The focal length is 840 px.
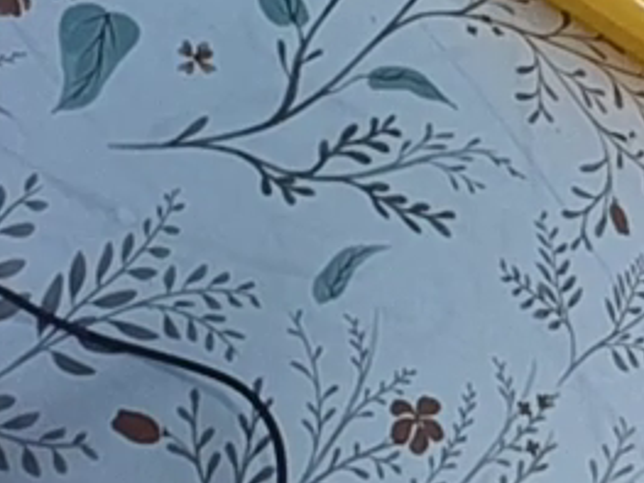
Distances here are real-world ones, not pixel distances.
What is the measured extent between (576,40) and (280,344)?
165 millimetres

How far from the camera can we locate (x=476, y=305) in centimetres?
20.6

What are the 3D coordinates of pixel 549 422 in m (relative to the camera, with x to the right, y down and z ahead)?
(0.056, 0.046, 0.199)

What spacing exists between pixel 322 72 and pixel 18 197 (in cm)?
8.9

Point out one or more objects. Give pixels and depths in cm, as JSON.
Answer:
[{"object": "flowered table", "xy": [395, 155], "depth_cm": 21.6}]

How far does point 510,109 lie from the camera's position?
244mm

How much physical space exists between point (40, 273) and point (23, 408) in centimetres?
2.8

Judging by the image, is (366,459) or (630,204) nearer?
(366,459)

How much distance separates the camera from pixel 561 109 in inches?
10.03

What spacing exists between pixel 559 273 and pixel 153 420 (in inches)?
4.69

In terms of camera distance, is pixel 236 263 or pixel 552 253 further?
pixel 552 253

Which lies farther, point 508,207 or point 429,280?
point 508,207

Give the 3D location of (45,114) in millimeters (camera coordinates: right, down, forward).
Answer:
(-62, -27, 178)

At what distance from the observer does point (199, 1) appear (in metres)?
0.21

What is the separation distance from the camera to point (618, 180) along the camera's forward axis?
0.826ft

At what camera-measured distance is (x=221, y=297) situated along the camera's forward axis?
0.584 feet

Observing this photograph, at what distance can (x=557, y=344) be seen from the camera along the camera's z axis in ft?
0.69

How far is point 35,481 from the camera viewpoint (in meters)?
0.14
